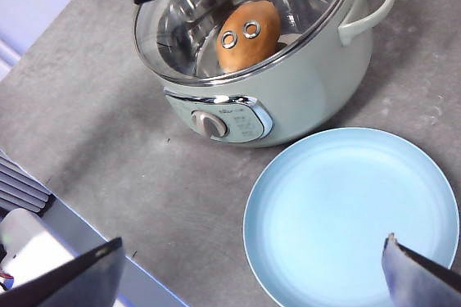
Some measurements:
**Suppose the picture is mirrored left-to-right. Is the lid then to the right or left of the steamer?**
right

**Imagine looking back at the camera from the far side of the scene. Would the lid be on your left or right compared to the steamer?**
right

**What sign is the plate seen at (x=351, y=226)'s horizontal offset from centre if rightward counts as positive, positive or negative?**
positive

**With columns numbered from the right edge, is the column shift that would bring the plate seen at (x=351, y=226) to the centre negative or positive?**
positive

